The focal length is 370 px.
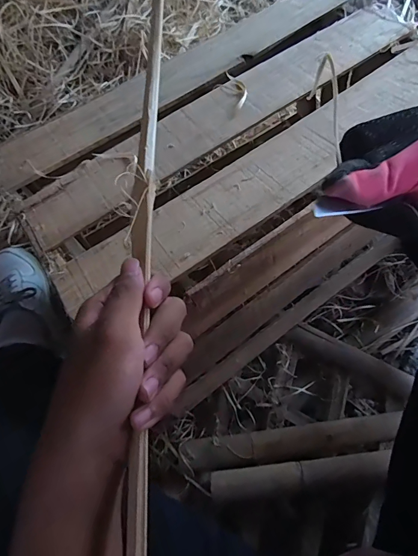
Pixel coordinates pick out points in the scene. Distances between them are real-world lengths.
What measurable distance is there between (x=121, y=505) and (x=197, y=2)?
1145 millimetres

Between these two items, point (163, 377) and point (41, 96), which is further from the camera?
point (41, 96)

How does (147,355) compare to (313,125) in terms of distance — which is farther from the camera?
(313,125)

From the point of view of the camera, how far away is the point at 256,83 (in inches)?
18.89

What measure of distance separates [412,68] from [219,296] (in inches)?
15.38

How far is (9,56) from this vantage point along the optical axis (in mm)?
839

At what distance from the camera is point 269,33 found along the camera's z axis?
531 mm

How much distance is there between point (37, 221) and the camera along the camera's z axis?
0.43 meters

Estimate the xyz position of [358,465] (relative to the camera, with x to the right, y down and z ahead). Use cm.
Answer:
(23.3, 28.8, 59.4)

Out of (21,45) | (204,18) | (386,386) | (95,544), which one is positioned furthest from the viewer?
(204,18)

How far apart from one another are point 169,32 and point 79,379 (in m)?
0.92

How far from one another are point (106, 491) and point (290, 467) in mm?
416

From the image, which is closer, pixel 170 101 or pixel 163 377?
pixel 163 377

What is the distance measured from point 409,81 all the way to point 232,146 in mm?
421

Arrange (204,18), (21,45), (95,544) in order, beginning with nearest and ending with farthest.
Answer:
(95,544) < (21,45) < (204,18)

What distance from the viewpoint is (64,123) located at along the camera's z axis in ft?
1.67

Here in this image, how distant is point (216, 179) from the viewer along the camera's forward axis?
1.391 ft

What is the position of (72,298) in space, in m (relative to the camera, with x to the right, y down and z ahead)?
(-0.133, 0.018, 0.378)

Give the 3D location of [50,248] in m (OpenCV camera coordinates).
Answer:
(-0.172, -0.034, 0.417)

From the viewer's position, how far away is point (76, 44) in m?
0.90

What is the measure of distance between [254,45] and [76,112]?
0.28 metres

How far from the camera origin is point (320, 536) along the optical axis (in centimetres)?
58.7

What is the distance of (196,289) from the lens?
0.37m
